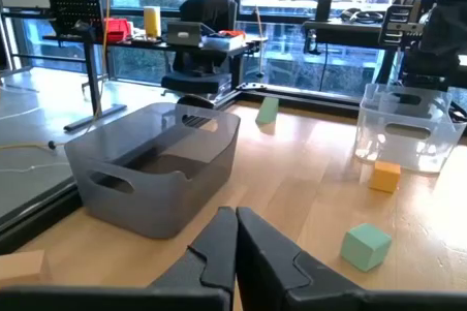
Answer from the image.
open gripper how much for the teal block @ (368,242)? (in centimeters)

That'd be about 4.0 cm.

Distance from the white bin @ (409,134) to the orange block @ (385,175)? (in centimeters)

9.5 cm

checking depth order, the white bin or the teal block @ (368,242) nearer the camera?

Looks like the teal block.

